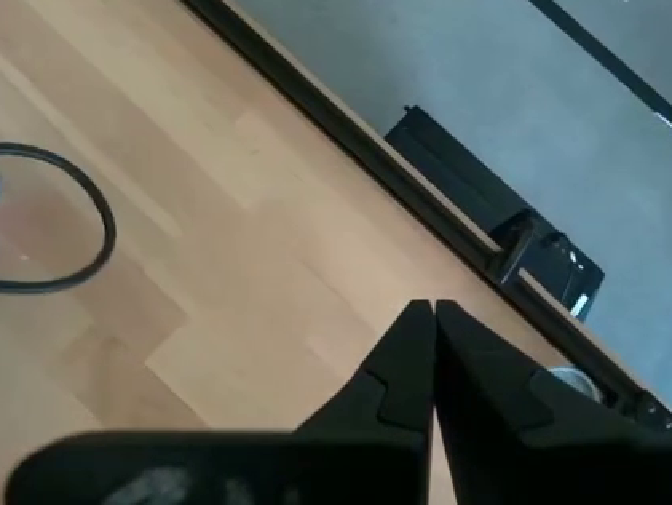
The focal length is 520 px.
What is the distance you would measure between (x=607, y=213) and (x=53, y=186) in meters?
1.491

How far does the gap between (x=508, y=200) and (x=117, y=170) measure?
0.665 meters

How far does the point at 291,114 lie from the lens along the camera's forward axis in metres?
0.475

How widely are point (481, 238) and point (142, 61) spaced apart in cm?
33.9

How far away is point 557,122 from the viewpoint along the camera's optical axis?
154.4cm

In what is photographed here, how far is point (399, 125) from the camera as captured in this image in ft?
2.984

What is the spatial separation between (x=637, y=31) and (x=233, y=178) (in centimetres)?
182.1

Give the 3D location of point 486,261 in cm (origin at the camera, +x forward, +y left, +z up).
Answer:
(45.8, -13.6, -0.8)

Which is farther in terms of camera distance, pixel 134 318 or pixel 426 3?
pixel 426 3

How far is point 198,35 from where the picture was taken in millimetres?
480

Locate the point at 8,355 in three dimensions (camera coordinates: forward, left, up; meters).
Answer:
(0.395, 0.237, -0.075)

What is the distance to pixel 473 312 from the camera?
0.457 metres

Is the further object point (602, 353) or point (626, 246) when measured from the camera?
point (626, 246)

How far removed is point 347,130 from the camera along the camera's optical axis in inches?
18.59

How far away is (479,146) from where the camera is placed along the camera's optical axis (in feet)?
4.843

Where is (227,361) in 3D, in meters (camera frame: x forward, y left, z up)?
(0.416, 0.084, -0.086)

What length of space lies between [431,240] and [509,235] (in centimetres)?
7.2

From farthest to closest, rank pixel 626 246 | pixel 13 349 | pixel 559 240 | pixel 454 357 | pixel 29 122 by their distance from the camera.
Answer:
1. pixel 626 246
2. pixel 559 240
3. pixel 29 122
4. pixel 13 349
5. pixel 454 357

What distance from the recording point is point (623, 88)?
162.1cm

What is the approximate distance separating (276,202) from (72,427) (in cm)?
22.9

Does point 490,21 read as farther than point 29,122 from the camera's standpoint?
Yes

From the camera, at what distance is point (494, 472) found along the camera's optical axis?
64 millimetres

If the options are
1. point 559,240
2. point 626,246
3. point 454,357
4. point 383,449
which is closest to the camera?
point 383,449
